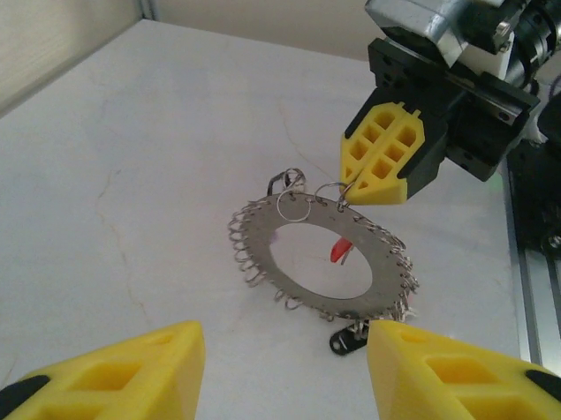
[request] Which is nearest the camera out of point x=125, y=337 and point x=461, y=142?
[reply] point x=461, y=142
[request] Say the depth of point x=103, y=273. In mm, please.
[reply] 352 millimetres
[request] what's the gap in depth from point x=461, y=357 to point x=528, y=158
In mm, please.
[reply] 355 millimetres
